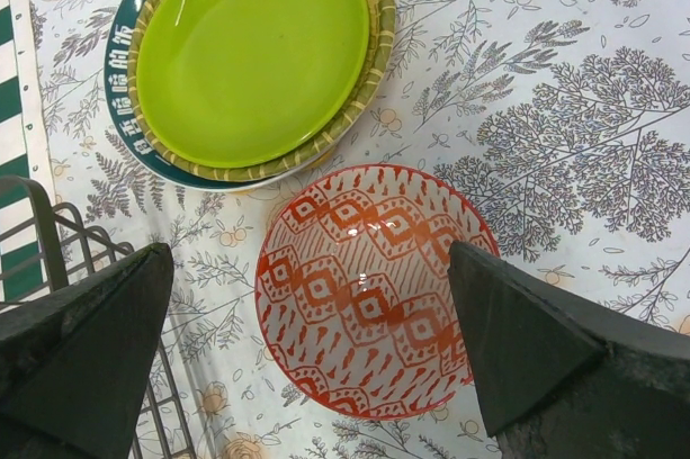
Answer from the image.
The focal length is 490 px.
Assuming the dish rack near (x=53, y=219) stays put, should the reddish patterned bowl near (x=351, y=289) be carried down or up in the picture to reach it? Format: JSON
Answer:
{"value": "up"}
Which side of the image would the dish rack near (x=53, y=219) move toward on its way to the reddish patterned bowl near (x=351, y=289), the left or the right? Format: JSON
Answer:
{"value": "right"}
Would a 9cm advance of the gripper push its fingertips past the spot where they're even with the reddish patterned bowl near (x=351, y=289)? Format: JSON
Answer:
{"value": true}
